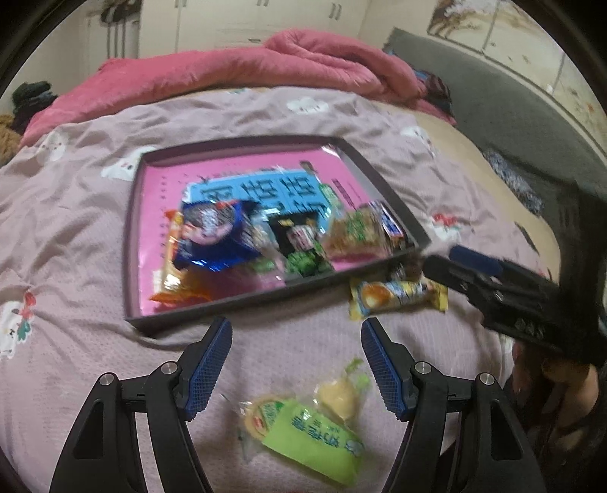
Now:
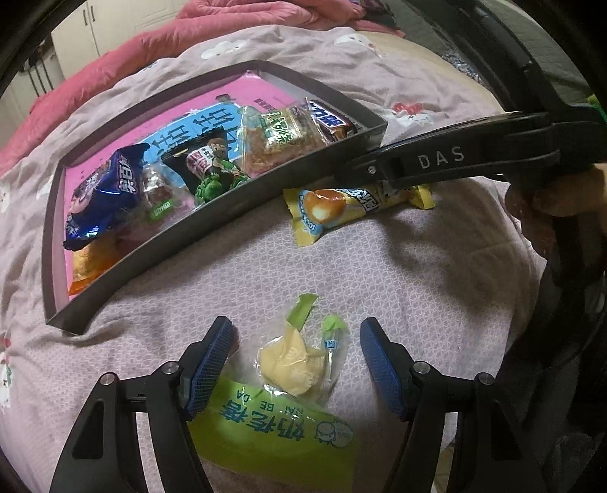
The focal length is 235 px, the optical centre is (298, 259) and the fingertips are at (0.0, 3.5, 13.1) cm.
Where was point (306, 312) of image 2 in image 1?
[351, 370]
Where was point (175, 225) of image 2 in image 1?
[281, 287]
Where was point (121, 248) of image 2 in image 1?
[218, 281]
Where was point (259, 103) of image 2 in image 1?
[336, 184]
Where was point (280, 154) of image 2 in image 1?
[353, 248]
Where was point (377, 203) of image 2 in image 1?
[409, 299]
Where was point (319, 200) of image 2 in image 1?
[372, 291]
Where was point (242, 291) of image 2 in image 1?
[309, 344]
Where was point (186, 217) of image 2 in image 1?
[287, 283]
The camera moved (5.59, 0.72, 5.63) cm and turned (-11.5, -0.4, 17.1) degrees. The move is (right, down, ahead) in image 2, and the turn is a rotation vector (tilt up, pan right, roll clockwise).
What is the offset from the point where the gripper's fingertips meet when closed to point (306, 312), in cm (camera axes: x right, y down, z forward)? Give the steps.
In image 1: (351, 370)
Lens distortion: too large to triangulate
Estimated depth ≈ 12.4 cm
Right of the camera = (x - centre x) × depth / focal length = (306 - 298) × 12.4 / 235 = 0.4 cm
Down from the camera = (y - centre y) × depth / focal length = (312 - 259) × 12.4 / 235 = 2.8 cm
Offset = (right, down, depth) - fingertips = (0.4, 2.8, 12.4) - (0.0, 3.5, 13.1) = (0.4, -0.7, -0.7) cm
Between the fingers? yes
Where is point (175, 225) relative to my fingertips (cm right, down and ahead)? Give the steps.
In image 1: (281, 287)
Lens distortion: too large to triangulate
Estimated depth ≈ 11.2 cm
Right of the camera ≈ -6.6 cm
Down from the camera ≈ -1.8 cm
Offset = (right, down, depth) - fingertips = (-6.6, -1.8, 11.2) - (0.0, 3.5, 13.1) = (-6.6, -5.3, -1.9) cm
Between the fingers? no
